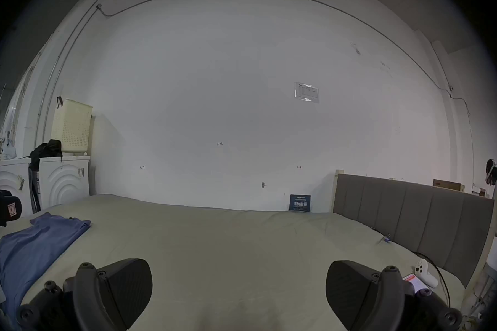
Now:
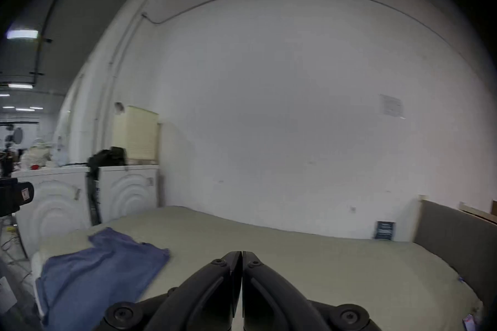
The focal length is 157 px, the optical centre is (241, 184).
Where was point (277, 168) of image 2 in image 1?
[190, 151]
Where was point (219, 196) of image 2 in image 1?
[141, 181]
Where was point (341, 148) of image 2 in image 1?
[249, 130]
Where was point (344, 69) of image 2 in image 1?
[261, 61]
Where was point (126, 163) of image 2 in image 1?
[62, 154]
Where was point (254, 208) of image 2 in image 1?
[172, 189]
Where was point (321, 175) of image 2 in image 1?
[230, 155]
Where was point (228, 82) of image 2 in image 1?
[154, 76]
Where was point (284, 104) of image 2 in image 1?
[199, 94]
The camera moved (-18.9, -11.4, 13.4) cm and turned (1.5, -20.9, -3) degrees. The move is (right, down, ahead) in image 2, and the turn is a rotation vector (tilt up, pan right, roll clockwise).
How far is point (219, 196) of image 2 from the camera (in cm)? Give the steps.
Same point in image 1: (141, 181)
Lens distortion: too large to triangulate
Estimated depth ≈ 119.1 cm
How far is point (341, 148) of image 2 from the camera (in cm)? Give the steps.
Same point in image 1: (249, 130)
Lens distortion: too large to triangulate
Estimated depth ≈ 87.7 cm
